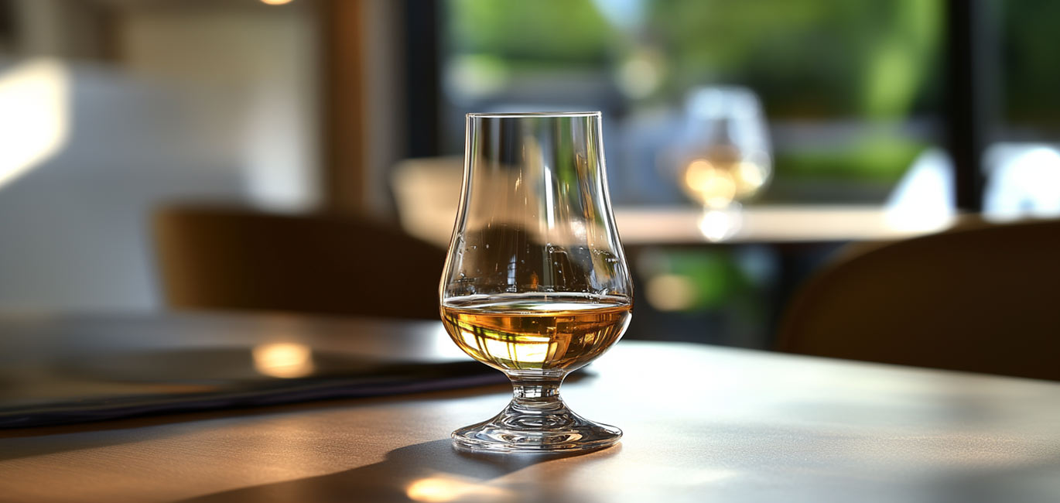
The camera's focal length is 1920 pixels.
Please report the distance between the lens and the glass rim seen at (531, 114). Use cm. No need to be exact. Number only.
68
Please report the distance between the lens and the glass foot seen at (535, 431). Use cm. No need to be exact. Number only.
66
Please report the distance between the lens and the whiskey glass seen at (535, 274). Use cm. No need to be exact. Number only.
67
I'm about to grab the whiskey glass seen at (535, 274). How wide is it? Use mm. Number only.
65
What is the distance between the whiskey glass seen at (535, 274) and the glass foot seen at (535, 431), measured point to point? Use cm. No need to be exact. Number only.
5
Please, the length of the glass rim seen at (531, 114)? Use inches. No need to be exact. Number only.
2
